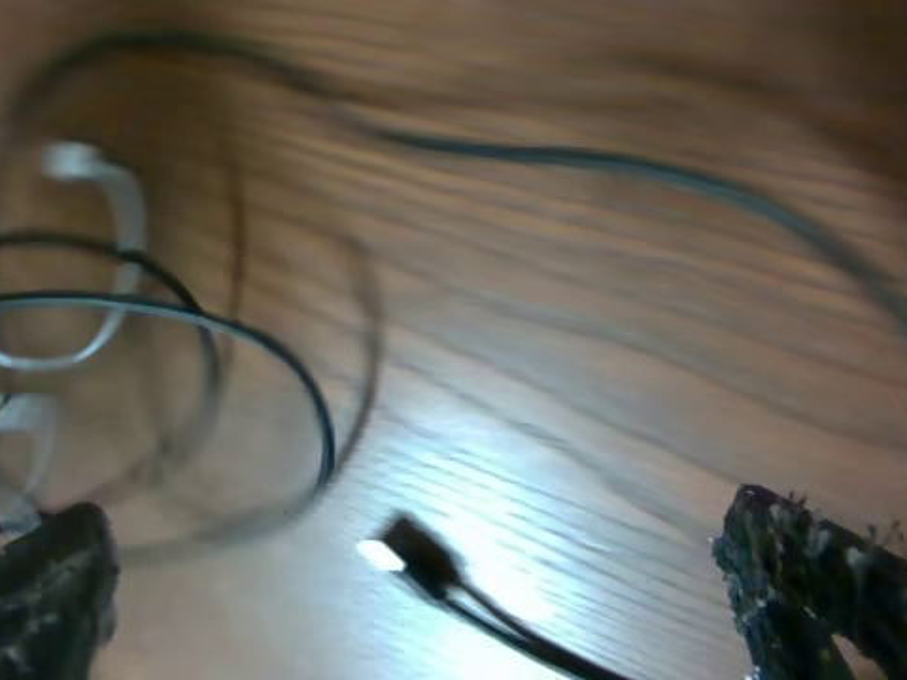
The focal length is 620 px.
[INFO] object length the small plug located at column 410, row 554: 3.2 centimeters
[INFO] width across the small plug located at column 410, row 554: 1.9 centimeters
